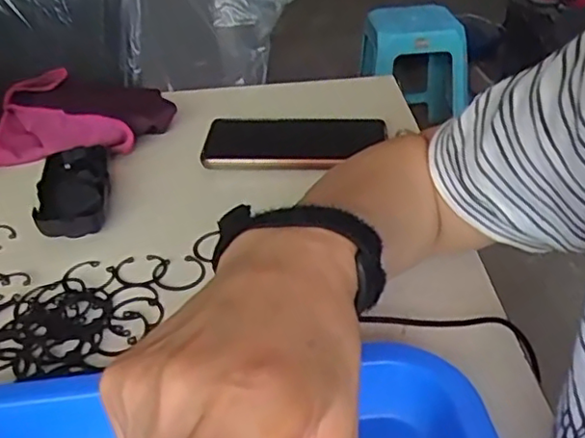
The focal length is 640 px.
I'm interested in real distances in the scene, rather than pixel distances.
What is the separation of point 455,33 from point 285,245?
1.61 metres

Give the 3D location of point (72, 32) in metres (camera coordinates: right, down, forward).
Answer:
(-0.289, -0.246, 0.836)

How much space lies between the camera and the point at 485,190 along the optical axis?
1.093 ft

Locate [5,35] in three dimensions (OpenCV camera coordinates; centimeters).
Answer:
(-38.4, -24.6, 84.9)

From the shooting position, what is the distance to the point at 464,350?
14.13 inches

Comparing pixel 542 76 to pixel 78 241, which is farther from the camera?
pixel 78 241

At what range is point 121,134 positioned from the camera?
22.89 inches

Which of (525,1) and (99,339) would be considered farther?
(525,1)

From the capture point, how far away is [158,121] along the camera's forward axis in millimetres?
606

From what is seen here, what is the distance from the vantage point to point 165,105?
0.63 m

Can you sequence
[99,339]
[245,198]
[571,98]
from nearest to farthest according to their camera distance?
[571,98], [99,339], [245,198]

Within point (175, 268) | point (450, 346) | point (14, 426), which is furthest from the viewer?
point (175, 268)

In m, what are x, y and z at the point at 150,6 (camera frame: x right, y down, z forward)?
(-0.171, -0.257, 0.765)

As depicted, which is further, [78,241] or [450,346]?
[78,241]

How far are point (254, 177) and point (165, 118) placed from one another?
0.12 metres

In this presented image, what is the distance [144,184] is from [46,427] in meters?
0.25

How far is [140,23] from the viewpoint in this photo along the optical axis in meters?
0.77

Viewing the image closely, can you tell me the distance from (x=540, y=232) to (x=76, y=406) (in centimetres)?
25.4

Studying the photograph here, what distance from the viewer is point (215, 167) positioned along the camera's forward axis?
0.56 metres

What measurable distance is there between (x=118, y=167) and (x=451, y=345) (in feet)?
1.10

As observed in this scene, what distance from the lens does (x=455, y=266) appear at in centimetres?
45.0

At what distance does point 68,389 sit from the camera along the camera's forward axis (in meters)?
0.33

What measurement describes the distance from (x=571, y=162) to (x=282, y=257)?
14.4 cm
